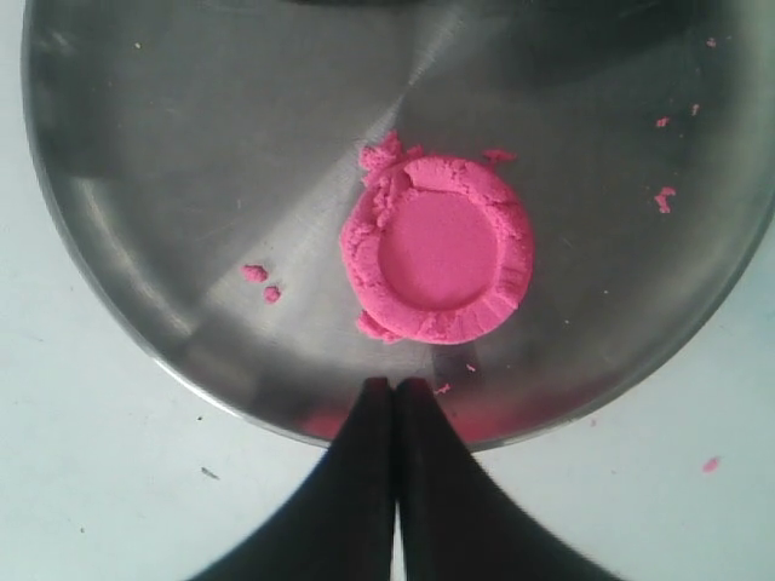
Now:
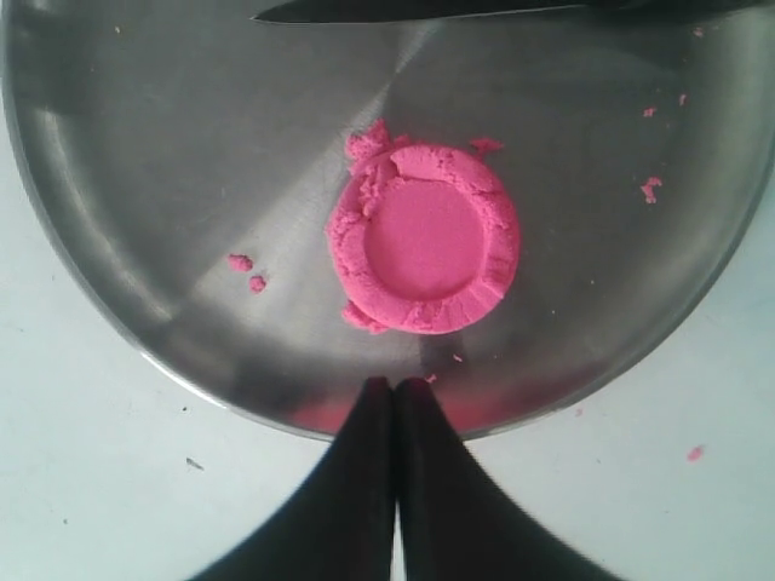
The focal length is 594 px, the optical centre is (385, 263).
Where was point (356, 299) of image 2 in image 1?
[370, 309]
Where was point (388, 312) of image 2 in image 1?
[401, 323]
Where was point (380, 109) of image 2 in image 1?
[394, 121]
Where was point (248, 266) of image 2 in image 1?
[263, 277]
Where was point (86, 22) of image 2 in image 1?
[105, 38]
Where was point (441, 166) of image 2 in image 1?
[454, 177]
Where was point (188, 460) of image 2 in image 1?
[203, 470]
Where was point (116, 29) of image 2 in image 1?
[137, 45]
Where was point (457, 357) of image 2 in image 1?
[470, 367]
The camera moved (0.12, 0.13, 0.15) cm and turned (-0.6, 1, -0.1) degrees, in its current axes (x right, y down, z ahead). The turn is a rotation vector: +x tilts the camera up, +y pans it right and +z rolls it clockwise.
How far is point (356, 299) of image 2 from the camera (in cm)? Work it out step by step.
Match in image 1: (370, 309)
Lens distortion: small
With the camera's turn undone = (370, 309) rotated by (0.6, -1, 0.1) degrees = (360, 303)
Disparity in x = 360 - 356 = 4 px, too small to triangulate
Depth by eye: about 19.3 cm
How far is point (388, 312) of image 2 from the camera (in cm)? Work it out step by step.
Match in image 1: (401, 323)
Lens distortion: small
With the camera's turn undone = (401, 323) rotated by (0.6, -1, 0.1) degrees = (391, 317)
Disparity in y = 317 - 312 = 5 px, too small to triangulate
Depth by eye: about 19.3 cm
